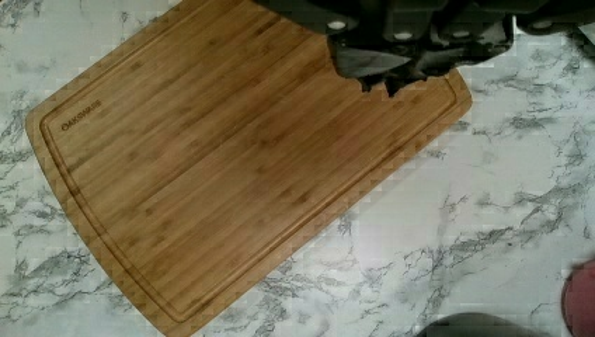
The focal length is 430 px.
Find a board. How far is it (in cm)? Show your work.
Location: (232, 162)
Endpoints: (158, 19), (325, 225)
Size in the image = sqrt((325 - 158)**2 + (225 - 19)**2) = 265 px
Physical size ~ 29.3 cm
Depth = focal length * physical size / size in the image = 430 * 29.3 / 265 = 47.5 cm
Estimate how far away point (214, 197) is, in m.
0.445
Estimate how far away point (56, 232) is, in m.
0.450
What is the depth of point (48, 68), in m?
0.482
